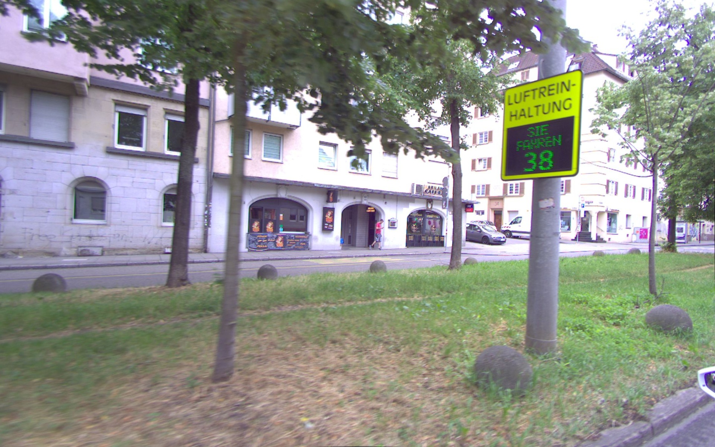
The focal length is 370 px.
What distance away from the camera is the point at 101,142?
1466 centimetres

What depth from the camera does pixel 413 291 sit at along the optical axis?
7091 millimetres

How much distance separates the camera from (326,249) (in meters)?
18.1

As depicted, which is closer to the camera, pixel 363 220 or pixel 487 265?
pixel 487 265

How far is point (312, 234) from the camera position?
19.5 m

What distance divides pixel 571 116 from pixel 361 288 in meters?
4.41

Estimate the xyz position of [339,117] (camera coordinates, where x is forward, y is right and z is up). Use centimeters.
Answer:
(315, -18, 90)

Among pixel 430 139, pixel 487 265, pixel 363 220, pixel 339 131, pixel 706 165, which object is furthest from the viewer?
pixel 363 220

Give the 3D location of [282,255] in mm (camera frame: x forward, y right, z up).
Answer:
(15861, -3365, -1227)

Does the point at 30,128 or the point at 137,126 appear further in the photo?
the point at 137,126

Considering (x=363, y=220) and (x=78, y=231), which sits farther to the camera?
(x=363, y=220)

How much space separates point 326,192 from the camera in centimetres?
1974

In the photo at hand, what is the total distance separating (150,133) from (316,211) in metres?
8.22

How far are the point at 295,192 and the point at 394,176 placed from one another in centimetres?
636

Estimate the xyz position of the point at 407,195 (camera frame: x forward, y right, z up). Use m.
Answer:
(22.68, 2.93, 1.81)

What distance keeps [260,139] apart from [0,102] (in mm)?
9368

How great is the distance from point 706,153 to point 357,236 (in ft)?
55.5

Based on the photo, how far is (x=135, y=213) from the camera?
1532 centimetres

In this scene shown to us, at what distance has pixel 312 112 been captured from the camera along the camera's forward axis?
124 inches

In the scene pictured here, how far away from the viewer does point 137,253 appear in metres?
14.2

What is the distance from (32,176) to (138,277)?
319 inches

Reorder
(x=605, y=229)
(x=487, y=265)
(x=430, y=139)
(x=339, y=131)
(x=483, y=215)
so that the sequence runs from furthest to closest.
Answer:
(x=483, y=215), (x=605, y=229), (x=487, y=265), (x=430, y=139), (x=339, y=131)

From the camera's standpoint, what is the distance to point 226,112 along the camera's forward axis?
2.88 m
